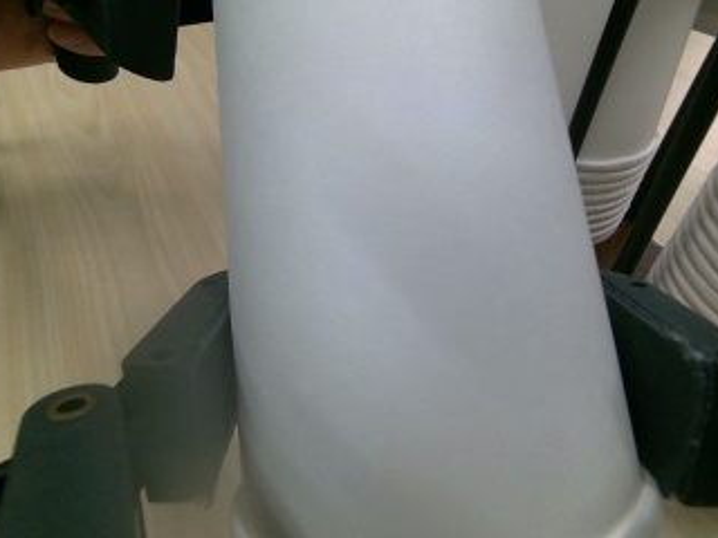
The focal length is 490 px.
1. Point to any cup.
[416, 279]
